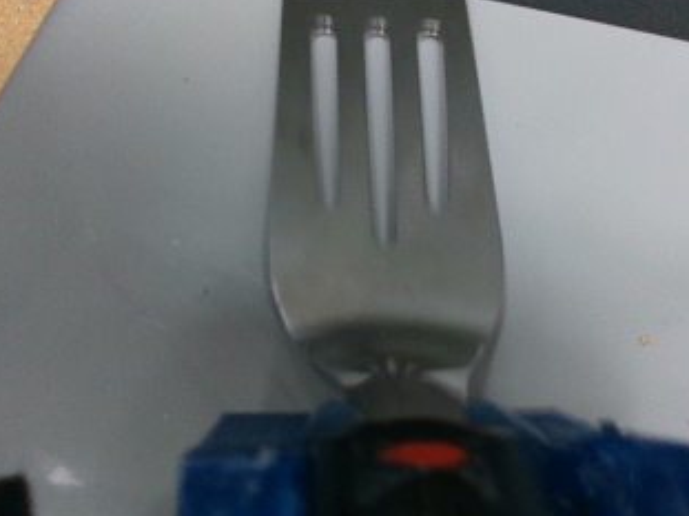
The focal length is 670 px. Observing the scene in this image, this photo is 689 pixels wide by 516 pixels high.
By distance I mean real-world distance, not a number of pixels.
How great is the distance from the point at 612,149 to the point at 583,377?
0.051 metres

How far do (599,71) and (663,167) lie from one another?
27mm

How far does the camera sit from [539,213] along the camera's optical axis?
5.24 inches

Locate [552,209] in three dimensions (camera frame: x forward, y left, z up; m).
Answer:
(0.134, -0.041, 0.010)

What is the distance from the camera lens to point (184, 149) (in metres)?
0.136

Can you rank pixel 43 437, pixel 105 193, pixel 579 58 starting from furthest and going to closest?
1. pixel 579 58
2. pixel 105 193
3. pixel 43 437

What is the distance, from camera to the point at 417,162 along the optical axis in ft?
0.433

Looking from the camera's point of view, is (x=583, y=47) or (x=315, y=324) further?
(x=583, y=47)

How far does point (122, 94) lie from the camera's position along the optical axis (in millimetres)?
142

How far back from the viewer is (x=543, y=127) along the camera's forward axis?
0.143 metres

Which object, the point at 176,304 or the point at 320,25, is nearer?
the point at 176,304

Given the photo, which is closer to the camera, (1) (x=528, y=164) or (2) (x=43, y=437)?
(2) (x=43, y=437)

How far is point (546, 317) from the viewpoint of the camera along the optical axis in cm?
12.3

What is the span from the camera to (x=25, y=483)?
10.6 cm

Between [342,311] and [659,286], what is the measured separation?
0.060 meters

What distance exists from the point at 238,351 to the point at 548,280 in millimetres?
58

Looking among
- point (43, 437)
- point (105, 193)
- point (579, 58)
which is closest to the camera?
point (43, 437)

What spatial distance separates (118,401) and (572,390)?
76mm

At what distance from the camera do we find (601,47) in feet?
0.506

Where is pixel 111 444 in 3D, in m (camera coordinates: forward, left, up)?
(0.109, 0.037, -0.030)

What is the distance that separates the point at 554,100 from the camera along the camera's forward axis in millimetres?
146

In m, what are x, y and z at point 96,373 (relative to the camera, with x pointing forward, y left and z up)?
(0.114, 0.041, -0.019)
